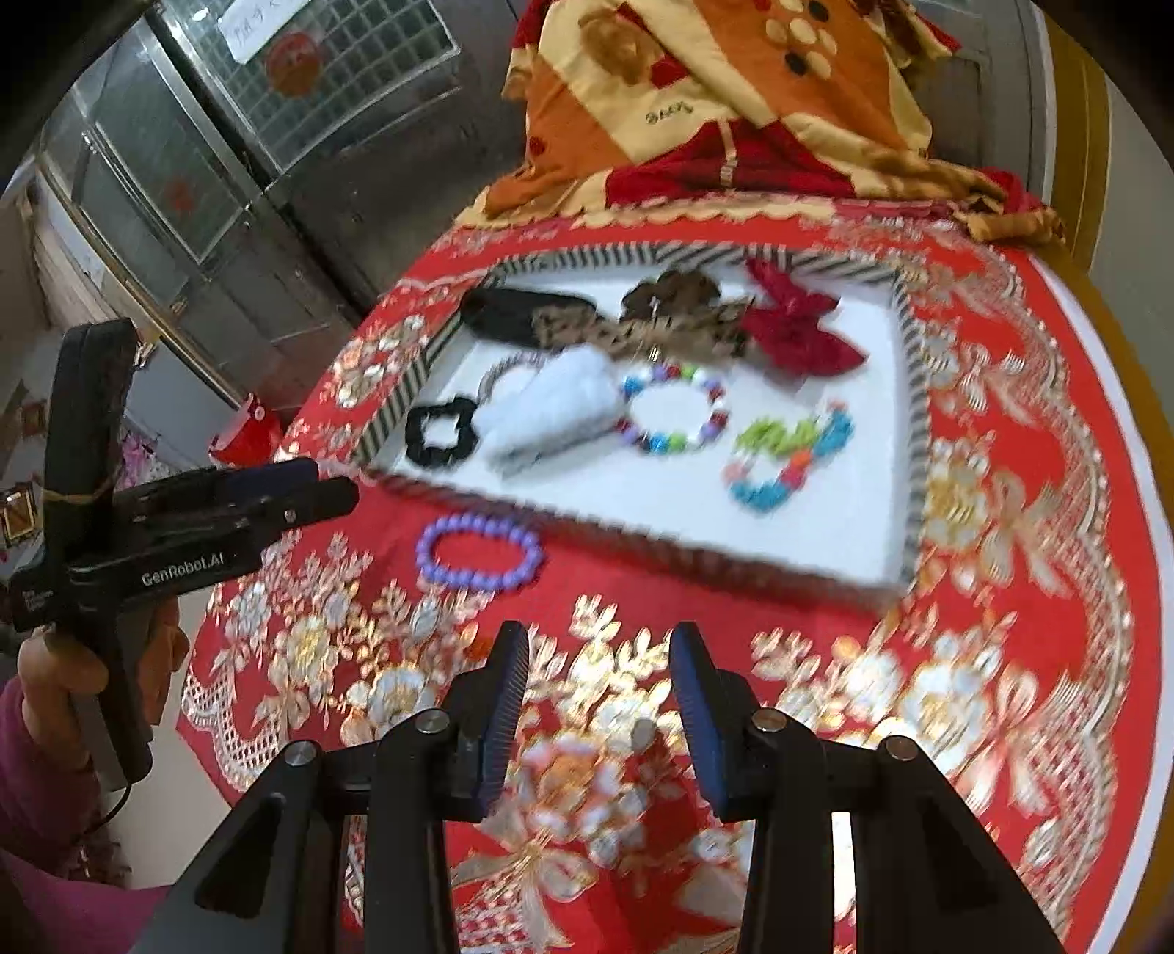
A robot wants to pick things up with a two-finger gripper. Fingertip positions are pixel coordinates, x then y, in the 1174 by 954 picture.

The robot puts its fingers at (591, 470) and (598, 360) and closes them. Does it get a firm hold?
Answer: Yes

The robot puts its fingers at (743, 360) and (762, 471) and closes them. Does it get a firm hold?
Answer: No

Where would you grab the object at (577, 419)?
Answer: [[599, 467], [615, 359]]

